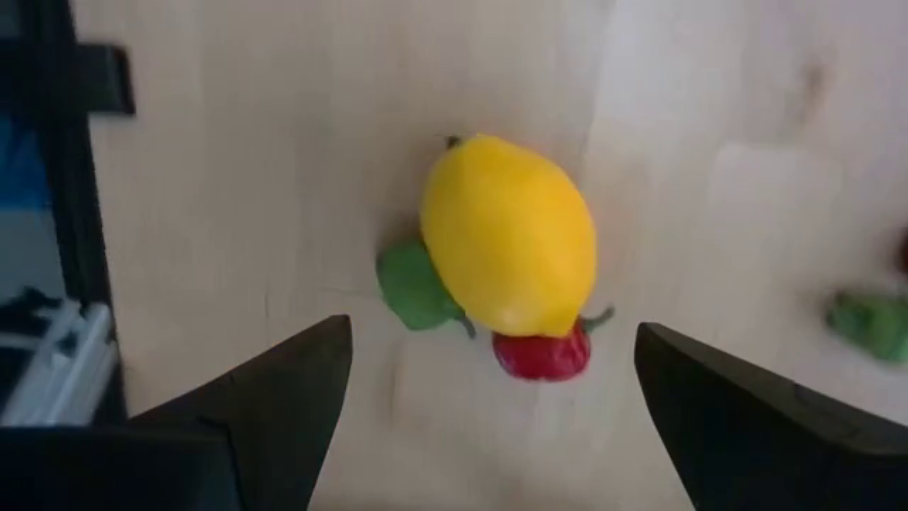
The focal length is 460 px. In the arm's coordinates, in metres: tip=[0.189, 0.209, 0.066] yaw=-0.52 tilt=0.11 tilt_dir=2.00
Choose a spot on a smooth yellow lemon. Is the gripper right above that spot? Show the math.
Smooth yellow lemon: at (510, 234)
Where the gripper would land: (500, 294)
Offset right in the picture ≈ 0.002 m
Offset up in the picture ≈ 0.018 m
Picture right, in the arm's axes = (cos(yaw), sin(yaw)) = (cos(-0.52), sin(-0.52)) = (0.868, -0.497)
Picture up, in the arm's axes = (-sin(yaw), cos(yaw)) = (0.497, 0.868)
Move = offset right × picture right + offset up × picture up = 0.002 × (0.868, -0.497) + 0.018 × (0.497, 0.868) = (0.011, 0.015) m
New position = tip + move = (0.189, 0.209) + (0.011, 0.015) = (0.200, 0.224) m
Distance to move = √(0.011² + 0.015²) = 0.019 m
Lined up (within 0.02 m)? 0.019 < 0.02, so yes
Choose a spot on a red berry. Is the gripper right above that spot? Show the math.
Red berry: at (539, 352)
Where the gripper would land: (500, 294)
Offset right in the picture ≈ 0.015 m
Offset up in the picture ≈ -0.032 m
Picture right, in the arm's axes = (cos(yaw), sin(yaw)) = (cos(-0.52), sin(-0.52)) = (0.868, -0.497)
Picture up, in the arm's axes = (-sin(yaw), cos(yaw)) = (0.497, 0.868)
Move = offset right × picture right + offset up × picture up = 0.015 × (0.868, -0.497) + (-0.032) × (0.497, 0.868) = (-0.003, -0.035) m
New position = tip + move = (0.189, 0.209) + (-0.003, -0.035) = (0.186, 0.174) m
Distance to move = √((-0.003)² + (-0.035)²) = 0.035 m
Lined up (within 0.02 m)? 0.035 ≥ 0.02, so no
